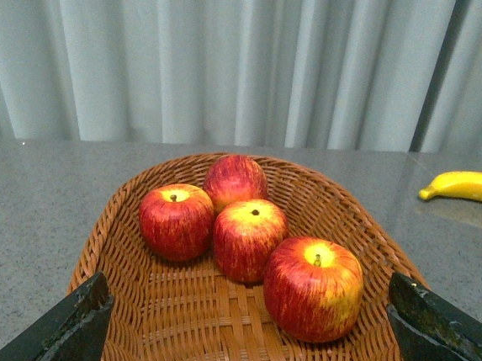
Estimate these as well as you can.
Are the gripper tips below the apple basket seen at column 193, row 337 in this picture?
no

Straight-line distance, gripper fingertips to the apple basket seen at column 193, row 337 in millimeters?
168

